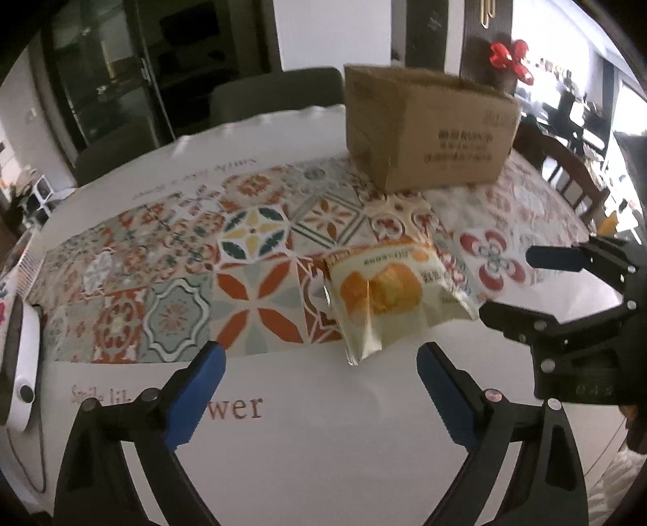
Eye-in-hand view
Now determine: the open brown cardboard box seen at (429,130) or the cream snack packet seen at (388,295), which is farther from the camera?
Farther: the open brown cardboard box
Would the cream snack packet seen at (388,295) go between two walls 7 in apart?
yep
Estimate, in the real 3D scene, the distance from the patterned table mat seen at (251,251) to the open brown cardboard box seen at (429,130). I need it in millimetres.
Roughly 246 mm in a straight line.
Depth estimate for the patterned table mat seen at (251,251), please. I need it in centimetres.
26.5 cm or so.
